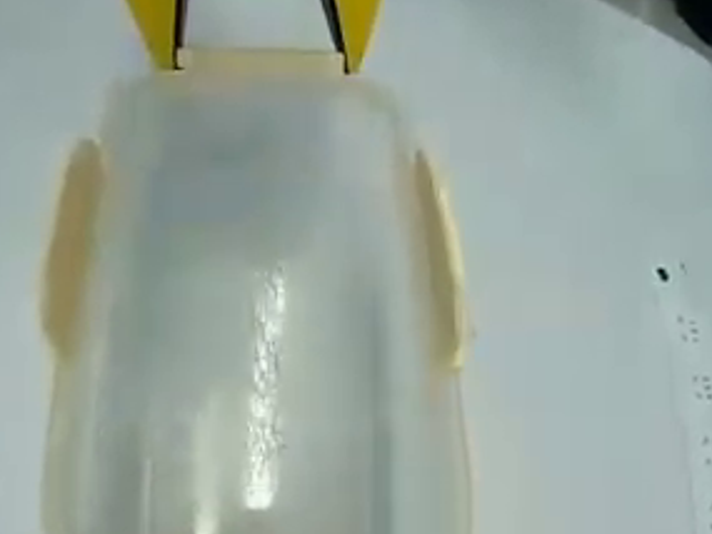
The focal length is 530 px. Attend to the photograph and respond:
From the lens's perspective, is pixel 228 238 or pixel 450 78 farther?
pixel 450 78

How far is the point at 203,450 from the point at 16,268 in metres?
0.14

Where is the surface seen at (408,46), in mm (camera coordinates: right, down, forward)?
(48, -178, 398)

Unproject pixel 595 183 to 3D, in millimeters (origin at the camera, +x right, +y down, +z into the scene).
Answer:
(185, -68, 371)

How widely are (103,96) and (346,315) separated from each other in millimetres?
216

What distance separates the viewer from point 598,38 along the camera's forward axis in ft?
1.78

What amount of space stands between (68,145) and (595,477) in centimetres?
34.4

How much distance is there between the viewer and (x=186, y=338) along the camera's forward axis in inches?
7.35

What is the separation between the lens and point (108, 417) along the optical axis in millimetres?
164

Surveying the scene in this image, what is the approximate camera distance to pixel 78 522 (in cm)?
14.6

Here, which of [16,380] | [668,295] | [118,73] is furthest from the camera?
[668,295]

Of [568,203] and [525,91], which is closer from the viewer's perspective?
[568,203]

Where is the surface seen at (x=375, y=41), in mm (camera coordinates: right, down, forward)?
(22, -178, 390)

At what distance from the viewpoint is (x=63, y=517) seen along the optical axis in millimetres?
151

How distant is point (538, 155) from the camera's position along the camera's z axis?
0.36m

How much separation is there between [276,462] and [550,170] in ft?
0.95

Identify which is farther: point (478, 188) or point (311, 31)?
point (311, 31)

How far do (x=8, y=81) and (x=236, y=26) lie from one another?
0.17 m

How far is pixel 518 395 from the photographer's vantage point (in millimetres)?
255

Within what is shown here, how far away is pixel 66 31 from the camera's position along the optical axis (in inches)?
12.70

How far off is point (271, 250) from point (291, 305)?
2.7 cm

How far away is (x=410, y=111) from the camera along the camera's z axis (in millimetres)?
350

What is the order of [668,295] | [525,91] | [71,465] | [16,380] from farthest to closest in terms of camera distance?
1. [525,91]
2. [668,295]
3. [16,380]
4. [71,465]
